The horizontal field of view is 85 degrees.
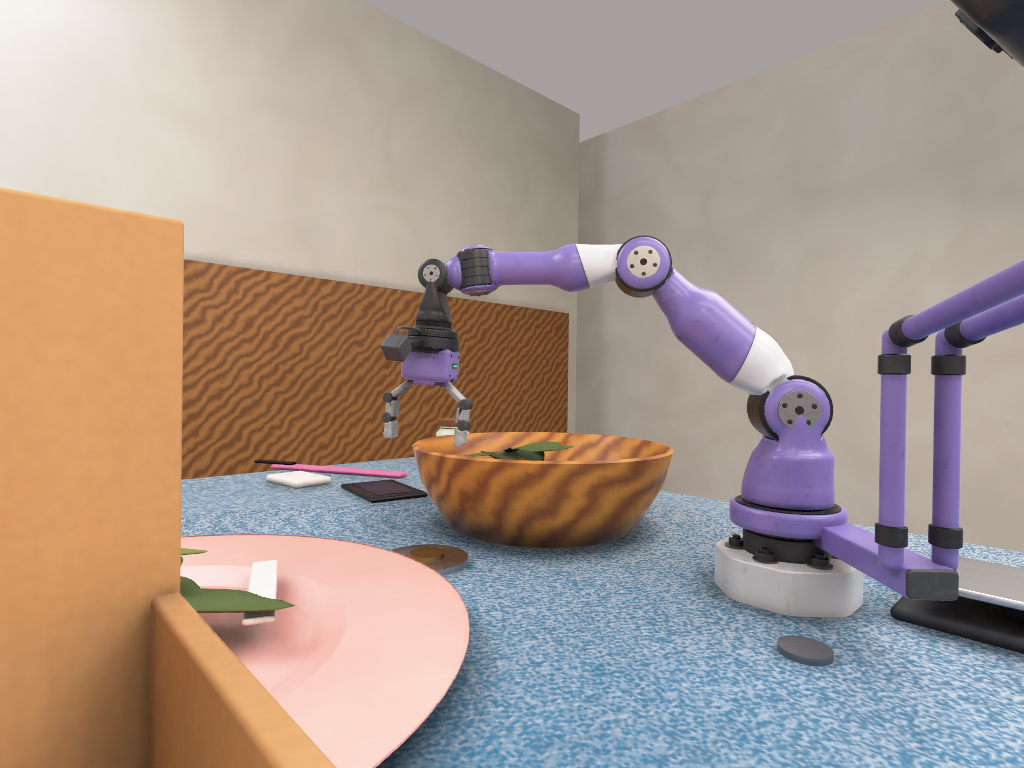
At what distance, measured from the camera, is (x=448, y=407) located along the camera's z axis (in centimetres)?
244.6

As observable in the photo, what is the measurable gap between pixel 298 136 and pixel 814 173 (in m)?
2.138

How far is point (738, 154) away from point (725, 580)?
8.570ft

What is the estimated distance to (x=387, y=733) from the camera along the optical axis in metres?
0.336

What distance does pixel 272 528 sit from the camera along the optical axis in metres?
0.876

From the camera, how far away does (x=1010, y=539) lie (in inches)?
78.05

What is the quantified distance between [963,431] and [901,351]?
2.125 m

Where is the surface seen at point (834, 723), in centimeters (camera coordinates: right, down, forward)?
(22.4, 23.6, 39.0)

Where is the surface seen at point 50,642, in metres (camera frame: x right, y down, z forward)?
(-0.153, 0.085, 0.185)

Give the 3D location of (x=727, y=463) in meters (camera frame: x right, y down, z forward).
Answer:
(1.051, 0.388, 2.737)

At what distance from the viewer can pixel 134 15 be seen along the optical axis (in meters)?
1.669

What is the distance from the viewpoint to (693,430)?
2869mm

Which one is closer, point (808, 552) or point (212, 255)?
point (808, 552)

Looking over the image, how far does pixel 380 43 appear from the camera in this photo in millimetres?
2230

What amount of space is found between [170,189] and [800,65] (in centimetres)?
260.0

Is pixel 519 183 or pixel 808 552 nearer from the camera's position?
pixel 808 552

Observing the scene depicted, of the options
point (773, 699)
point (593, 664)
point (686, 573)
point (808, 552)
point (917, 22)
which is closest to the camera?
point (773, 699)

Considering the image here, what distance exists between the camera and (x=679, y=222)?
9.629ft

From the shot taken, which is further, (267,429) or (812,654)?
(267,429)

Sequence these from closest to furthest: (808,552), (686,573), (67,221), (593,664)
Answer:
(67,221)
(593,664)
(808,552)
(686,573)

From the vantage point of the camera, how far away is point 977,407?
2.050 m

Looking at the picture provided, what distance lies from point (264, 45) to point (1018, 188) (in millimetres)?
2673

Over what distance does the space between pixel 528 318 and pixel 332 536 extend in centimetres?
204.7
